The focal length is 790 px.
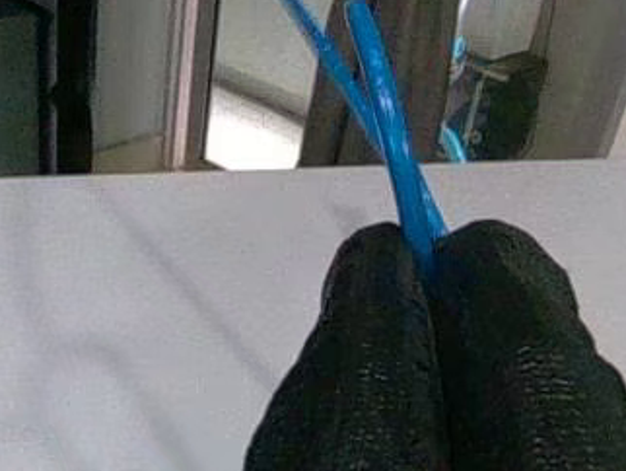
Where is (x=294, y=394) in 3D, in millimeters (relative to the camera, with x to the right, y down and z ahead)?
(-1, 14, 71)

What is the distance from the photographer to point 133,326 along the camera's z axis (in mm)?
328

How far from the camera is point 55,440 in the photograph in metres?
0.270

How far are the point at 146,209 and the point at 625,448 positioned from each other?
0.366m

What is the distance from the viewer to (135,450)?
27.1cm

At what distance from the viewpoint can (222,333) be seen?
33.1 centimetres

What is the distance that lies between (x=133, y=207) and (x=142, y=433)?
0.157 meters

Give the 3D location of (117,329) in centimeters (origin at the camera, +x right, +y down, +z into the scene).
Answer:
(-7.7, 3.7, 32.4)

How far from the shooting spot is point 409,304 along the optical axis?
78 millimetres

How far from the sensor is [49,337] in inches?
12.32

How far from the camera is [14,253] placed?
357mm

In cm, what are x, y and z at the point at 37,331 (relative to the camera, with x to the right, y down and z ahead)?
(-10.5, 3.7, 31.5)

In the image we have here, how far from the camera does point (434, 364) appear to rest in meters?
0.074

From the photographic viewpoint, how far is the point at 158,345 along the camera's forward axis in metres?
0.319
